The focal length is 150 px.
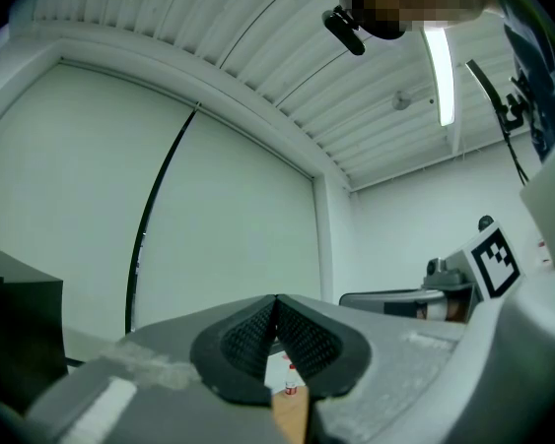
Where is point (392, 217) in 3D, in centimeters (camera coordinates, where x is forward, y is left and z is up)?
(211.0, -190.1, 7.5)

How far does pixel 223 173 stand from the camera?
116.0 centimetres

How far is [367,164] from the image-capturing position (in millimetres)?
2256

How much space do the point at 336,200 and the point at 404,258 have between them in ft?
4.570

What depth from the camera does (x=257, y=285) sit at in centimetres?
115.8

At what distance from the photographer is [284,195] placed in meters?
1.602

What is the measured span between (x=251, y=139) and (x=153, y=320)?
1766mm

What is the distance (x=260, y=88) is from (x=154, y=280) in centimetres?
190.6

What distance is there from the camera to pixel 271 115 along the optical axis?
1.362 meters

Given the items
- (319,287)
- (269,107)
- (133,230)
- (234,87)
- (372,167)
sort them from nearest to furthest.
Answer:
(133,230) < (234,87) < (269,107) < (319,287) < (372,167)

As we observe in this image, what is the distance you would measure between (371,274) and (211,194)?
2.455m

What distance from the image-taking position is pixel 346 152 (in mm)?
2060

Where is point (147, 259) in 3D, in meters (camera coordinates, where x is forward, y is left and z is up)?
(0.699, 0.777, -0.230)

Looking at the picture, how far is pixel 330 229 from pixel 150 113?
6.958 ft

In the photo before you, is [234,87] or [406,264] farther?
[406,264]

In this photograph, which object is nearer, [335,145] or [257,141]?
[257,141]

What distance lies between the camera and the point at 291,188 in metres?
1.715

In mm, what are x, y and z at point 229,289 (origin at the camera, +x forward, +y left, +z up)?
(997, 349, -499)

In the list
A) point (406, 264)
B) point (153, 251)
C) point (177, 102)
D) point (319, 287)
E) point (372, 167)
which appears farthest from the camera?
point (372, 167)

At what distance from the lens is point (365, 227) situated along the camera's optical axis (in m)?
2.346

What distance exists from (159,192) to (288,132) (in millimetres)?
1424

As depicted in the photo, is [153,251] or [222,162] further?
[222,162]

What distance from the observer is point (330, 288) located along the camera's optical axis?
1.509m
